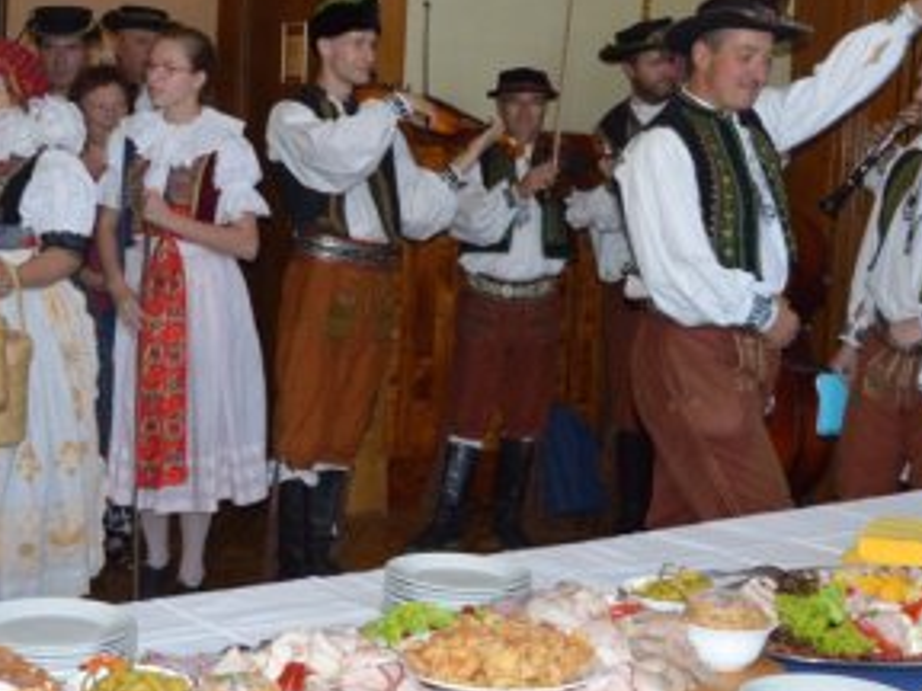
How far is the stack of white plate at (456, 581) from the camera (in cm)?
215.8
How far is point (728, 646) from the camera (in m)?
1.89
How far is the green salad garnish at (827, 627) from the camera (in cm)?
202.6
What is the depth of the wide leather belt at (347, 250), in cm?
517.6
